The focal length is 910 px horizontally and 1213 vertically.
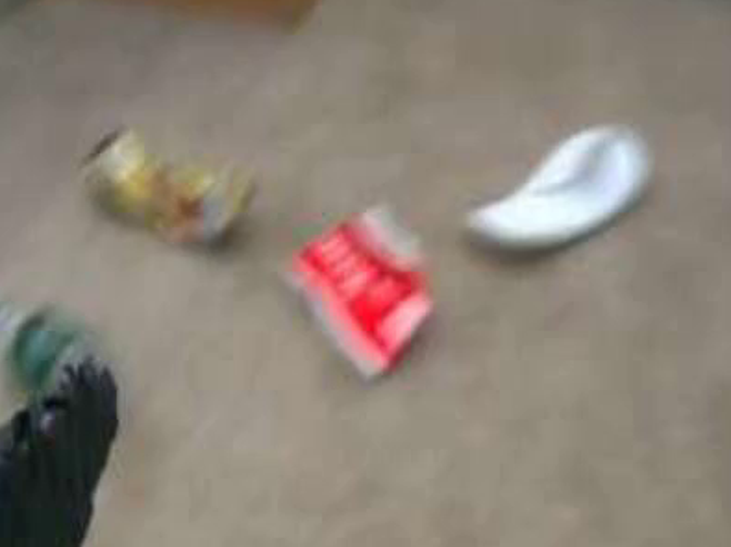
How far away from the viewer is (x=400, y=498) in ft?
2.292

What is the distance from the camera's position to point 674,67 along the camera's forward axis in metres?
1.260

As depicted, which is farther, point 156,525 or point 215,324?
point 215,324

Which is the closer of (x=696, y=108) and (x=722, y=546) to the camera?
(x=722, y=546)

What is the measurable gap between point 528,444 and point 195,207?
0.390m

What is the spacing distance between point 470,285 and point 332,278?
0.468ft

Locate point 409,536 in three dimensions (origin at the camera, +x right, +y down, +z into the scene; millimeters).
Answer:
(35, 151, 672)

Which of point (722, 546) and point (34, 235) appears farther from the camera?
point (34, 235)

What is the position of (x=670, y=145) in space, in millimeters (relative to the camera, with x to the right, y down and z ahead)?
(380, -118, 1112)

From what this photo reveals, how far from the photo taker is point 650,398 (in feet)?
2.594

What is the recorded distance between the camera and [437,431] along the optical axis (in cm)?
75.2

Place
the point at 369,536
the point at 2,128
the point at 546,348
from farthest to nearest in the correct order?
the point at 2,128, the point at 546,348, the point at 369,536

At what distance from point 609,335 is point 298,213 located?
1.112 ft

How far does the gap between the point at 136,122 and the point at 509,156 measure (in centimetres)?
44.1

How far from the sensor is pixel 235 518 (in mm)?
680

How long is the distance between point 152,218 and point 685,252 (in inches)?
22.03

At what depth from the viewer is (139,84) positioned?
1.157m

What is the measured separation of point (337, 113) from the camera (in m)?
1.127

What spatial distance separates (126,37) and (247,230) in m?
0.407

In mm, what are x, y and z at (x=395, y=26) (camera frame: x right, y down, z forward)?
(45, -260, 1314)

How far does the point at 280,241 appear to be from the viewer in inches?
36.85

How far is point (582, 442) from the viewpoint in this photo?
74.7cm

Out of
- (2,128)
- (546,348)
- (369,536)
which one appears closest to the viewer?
(369,536)
